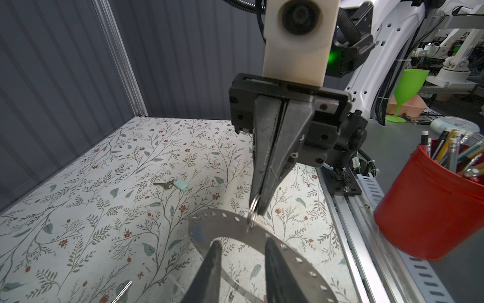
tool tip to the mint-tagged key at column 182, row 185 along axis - 0.285m
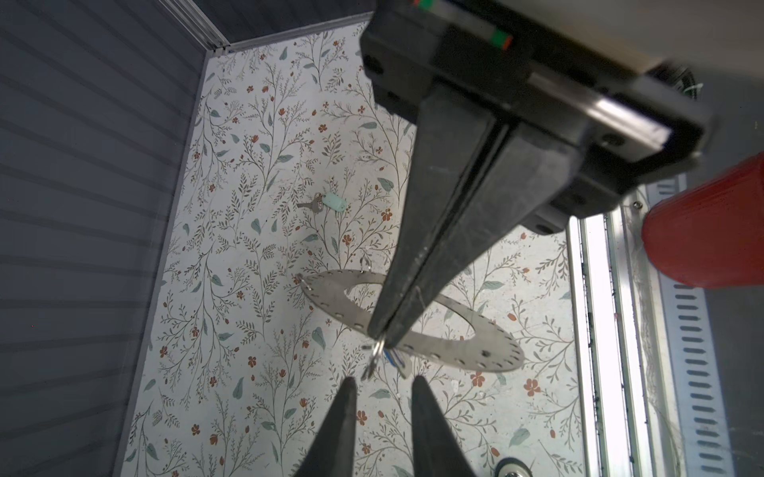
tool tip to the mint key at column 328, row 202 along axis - 0.376m
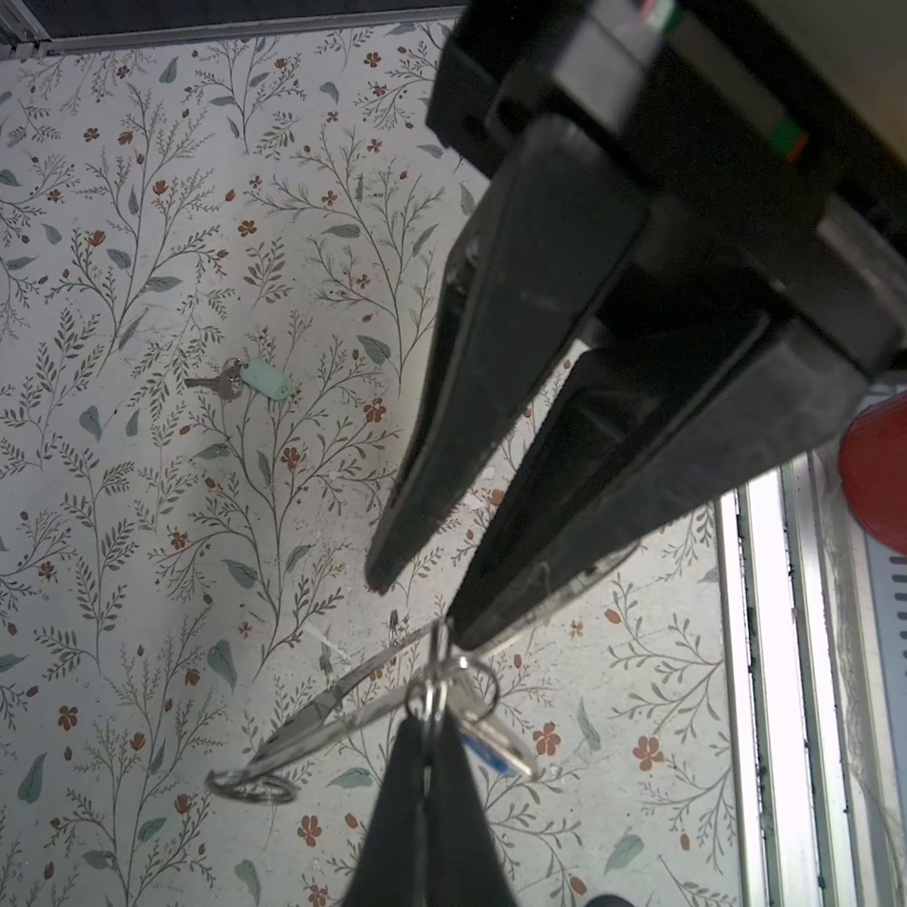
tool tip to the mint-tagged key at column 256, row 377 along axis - 0.346m
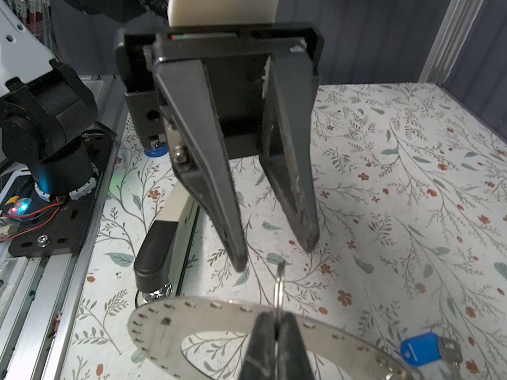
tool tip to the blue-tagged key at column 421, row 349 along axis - 0.119m
